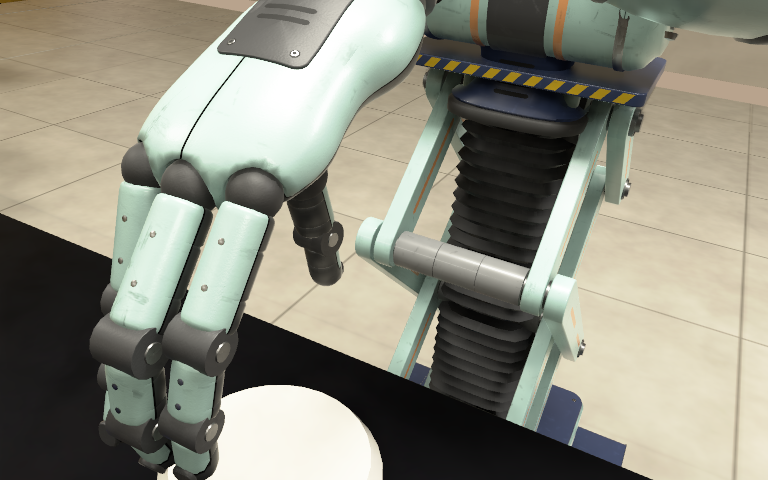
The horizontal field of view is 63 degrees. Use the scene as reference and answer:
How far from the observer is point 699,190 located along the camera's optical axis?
2816mm

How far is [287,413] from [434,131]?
1.739 ft

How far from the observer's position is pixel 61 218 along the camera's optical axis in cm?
222.7

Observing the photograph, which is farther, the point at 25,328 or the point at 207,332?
the point at 25,328

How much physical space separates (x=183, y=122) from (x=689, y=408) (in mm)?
1700

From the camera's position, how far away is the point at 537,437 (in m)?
0.33

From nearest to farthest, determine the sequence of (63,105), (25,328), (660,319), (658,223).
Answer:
(25,328), (660,319), (658,223), (63,105)

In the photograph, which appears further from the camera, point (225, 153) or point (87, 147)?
point (87, 147)

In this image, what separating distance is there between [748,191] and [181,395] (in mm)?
3176

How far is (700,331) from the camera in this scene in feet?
6.18

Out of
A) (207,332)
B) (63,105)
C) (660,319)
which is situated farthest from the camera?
(63,105)

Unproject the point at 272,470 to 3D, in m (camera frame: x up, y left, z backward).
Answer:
(-0.103, 0.050, -0.281)

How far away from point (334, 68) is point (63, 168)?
107.83 inches

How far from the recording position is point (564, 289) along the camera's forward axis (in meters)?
0.67

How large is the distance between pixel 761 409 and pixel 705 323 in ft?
1.19

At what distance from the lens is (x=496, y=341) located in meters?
0.92

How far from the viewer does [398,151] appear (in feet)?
9.81

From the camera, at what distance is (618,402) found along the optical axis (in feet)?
5.23

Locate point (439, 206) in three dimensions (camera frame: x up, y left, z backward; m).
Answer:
(0.134, -0.222, -2.506)

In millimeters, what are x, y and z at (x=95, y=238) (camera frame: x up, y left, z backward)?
(5, 976, -2123)

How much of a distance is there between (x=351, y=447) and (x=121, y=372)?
5.74 inches

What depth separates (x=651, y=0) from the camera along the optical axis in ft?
0.78

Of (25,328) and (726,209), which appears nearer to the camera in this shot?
(25,328)
